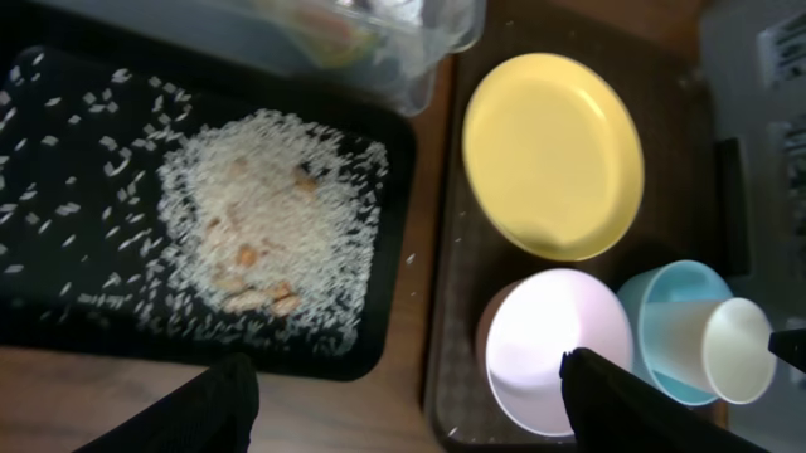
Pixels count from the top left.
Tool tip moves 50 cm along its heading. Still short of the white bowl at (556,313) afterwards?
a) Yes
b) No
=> b
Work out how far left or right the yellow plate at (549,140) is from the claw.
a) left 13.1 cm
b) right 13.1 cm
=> b
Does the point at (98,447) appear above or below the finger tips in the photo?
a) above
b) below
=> b
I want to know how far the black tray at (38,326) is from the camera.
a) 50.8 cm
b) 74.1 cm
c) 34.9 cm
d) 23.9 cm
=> d
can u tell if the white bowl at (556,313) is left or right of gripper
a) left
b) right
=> b
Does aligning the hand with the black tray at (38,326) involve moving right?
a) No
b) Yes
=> a
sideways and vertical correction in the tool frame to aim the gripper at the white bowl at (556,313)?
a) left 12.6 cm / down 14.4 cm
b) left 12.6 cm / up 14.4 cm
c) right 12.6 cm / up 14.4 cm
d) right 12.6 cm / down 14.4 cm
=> d
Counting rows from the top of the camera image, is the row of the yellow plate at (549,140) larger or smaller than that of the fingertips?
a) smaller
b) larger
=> a
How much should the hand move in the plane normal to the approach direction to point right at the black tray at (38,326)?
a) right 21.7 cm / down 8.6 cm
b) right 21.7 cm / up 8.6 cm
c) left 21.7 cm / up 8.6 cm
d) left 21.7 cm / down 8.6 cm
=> d
